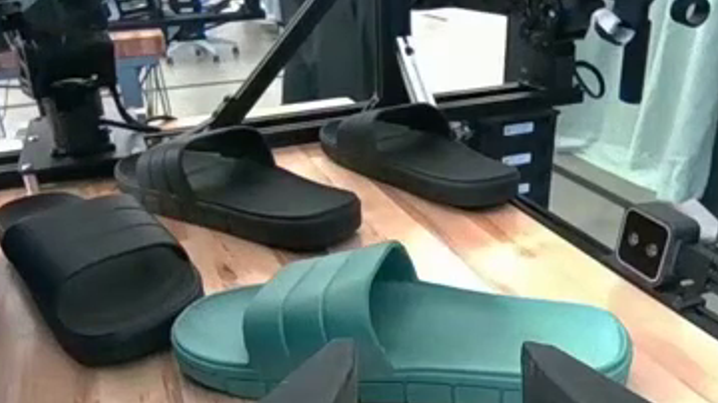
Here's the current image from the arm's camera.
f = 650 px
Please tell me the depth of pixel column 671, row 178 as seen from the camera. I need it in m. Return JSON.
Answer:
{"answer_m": 1.94}
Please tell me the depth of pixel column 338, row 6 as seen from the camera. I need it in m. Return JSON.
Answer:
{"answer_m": 0.83}
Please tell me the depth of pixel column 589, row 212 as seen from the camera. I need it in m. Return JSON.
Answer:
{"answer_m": 1.99}
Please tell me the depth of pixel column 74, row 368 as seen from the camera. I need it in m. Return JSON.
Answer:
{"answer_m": 0.39}
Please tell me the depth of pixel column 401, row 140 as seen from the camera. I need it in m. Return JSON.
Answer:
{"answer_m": 0.67}
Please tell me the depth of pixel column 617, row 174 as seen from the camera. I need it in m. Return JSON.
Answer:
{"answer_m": 2.22}
